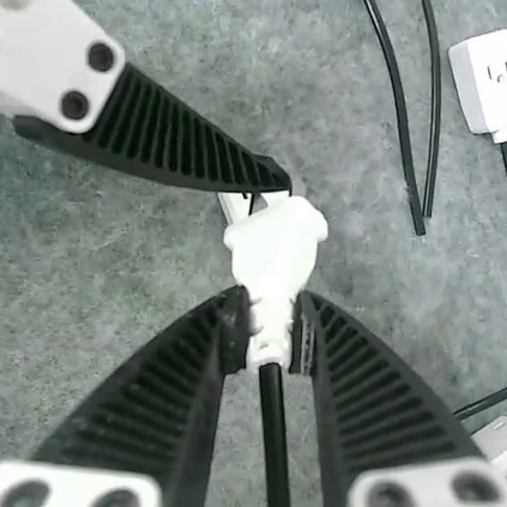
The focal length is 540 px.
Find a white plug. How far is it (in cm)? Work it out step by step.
Location: (484, 62)
Opposite edges: (478, 36), (503, 141)
Size in the image = √((503 − 478)² + (141 − 36)²) = 108 px
Actual size ≈ 5.6 cm
Distance = focal length × actual size ÷ size in the image = 540 × 5.6 ÷ 108 = 28.0 cm
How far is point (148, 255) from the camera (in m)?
0.244
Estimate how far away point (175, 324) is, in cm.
11.5
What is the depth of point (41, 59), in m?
0.117
